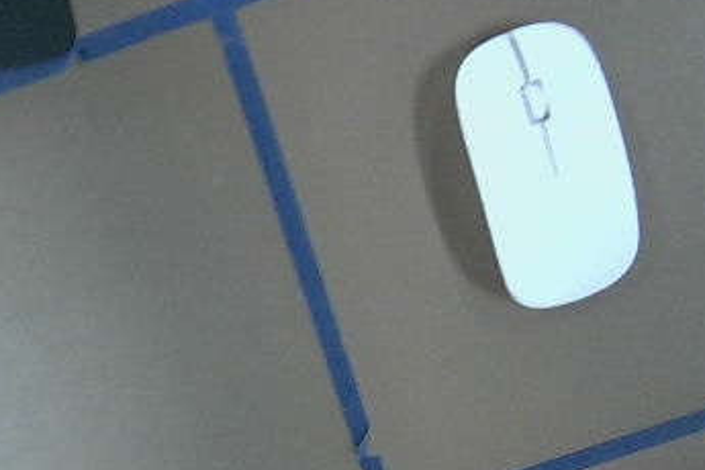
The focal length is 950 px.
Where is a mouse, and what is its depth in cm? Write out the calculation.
Pixel: (538, 115)
Opposite edges: (513, 28), (588, 296)
Size in pixels = √((588 - 513)² + (296 - 28)²) = 278 px
Real size ≈ 11.3 cm
Distance from the camera = focal length · real size / size in pixels = 950 · 11.3 / 278 = 38.6 cm
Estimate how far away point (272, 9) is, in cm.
37.2
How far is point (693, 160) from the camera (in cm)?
39.1
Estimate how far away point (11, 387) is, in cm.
41.2
